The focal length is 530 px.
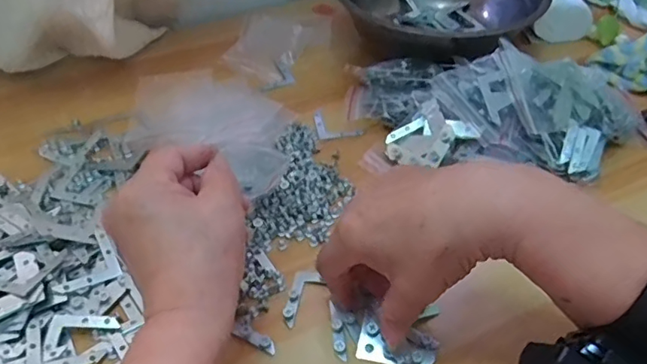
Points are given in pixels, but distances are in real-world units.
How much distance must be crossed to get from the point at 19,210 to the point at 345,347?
266 mm

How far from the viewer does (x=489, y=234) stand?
0.25m

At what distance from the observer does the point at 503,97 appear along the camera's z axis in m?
0.43

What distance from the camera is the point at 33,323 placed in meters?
0.33

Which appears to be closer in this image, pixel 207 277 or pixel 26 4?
pixel 207 277

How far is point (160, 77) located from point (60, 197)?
0.17 m

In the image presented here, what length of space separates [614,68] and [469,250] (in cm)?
37.2

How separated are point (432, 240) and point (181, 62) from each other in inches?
14.88

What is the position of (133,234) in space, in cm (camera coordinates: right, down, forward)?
(-9.5, 2.6, 26.8)

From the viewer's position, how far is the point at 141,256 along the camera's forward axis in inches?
10.57

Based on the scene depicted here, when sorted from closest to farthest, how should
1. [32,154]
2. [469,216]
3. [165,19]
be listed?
1. [469,216]
2. [32,154]
3. [165,19]

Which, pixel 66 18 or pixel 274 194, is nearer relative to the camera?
pixel 274 194

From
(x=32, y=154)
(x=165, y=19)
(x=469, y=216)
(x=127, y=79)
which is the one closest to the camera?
(x=469, y=216)

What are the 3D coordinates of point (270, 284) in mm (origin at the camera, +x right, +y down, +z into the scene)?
(-36, 69, 359)

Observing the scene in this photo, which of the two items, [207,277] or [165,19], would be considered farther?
[165,19]

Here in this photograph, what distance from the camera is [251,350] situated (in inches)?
12.74

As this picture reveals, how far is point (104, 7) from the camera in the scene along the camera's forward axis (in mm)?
477

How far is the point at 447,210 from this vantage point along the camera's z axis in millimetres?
258

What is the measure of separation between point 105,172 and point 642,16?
1.898 feet

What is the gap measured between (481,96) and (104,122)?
334mm

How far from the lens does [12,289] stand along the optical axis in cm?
34.0

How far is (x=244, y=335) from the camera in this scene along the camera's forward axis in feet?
1.08

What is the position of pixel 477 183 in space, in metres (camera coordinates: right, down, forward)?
(0.076, 0.001, 0.263)
